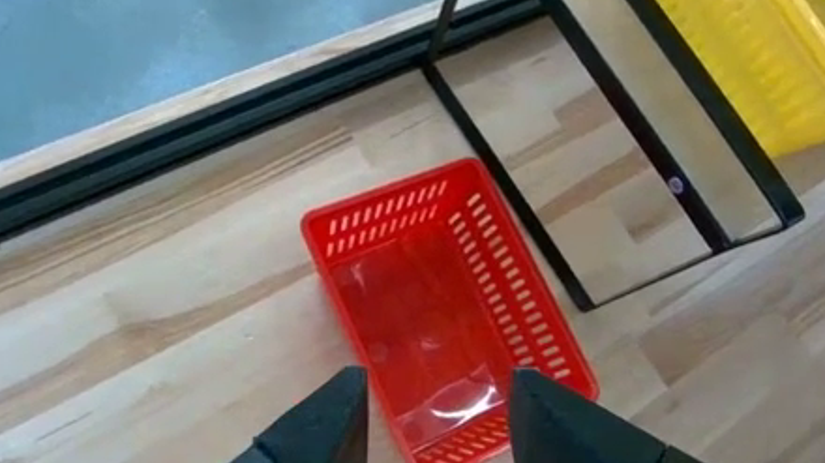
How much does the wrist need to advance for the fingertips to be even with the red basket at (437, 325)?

The red basket at (437, 325) is 24.9 centimetres ahead.

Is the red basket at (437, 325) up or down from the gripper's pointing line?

The gripper should go down.

